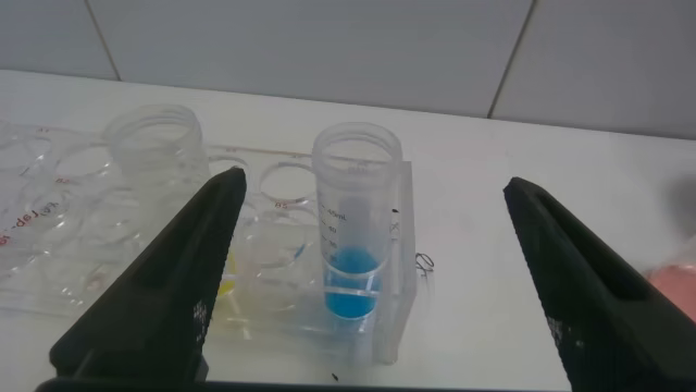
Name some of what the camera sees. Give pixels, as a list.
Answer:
- clear rack [65, 250]

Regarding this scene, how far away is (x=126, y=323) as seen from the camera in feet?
0.219

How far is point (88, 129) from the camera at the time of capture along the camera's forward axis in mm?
322

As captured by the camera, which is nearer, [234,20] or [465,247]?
[465,247]

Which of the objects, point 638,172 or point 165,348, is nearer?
point 165,348

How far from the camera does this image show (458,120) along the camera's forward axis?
1.193ft

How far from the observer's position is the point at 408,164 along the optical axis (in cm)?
30.6

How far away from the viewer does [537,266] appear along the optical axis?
9.8cm

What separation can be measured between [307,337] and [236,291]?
0.151ft

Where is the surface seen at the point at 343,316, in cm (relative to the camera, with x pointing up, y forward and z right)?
(-5.7, 17.3, -0.1)

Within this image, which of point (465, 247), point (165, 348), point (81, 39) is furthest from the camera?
point (81, 39)

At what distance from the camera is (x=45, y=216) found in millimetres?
246

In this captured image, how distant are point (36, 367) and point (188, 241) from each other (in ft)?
0.547

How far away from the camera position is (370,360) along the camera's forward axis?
188mm

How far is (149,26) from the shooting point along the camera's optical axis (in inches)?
13.21

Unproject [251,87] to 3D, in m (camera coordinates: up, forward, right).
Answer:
(0.118, 0.370, -0.098)

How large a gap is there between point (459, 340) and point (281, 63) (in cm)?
29.1

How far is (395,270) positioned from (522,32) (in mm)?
242
